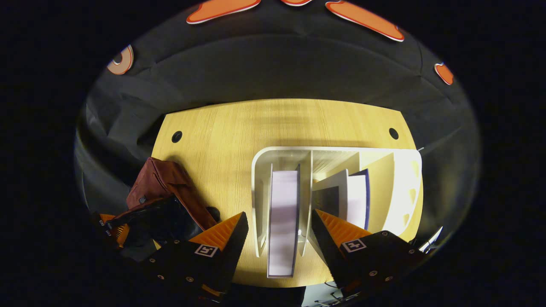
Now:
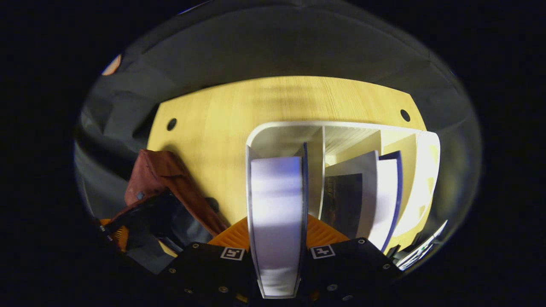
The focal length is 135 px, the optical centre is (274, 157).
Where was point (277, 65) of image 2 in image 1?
[277, 90]
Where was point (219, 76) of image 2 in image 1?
[225, 97]
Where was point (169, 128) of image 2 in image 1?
[174, 140]
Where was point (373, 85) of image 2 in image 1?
[364, 106]
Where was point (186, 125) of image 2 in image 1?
[191, 138]
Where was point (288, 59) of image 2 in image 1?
[288, 85]
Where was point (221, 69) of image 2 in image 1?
[228, 90]
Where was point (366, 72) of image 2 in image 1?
[357, 96]
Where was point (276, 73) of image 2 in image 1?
[276, 96]
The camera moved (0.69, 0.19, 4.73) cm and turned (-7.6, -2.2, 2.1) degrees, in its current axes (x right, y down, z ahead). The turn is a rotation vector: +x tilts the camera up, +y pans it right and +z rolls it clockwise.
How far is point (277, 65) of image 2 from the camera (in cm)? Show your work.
In image 1: (277, 90)
Lens distortion: too large to triangulate
Depth ≈ 27.6 cm
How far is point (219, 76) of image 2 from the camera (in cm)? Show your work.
In image 1: (225, 97)
Lens distortion: too large to triangulate
Depth ≈ 30.8 cm
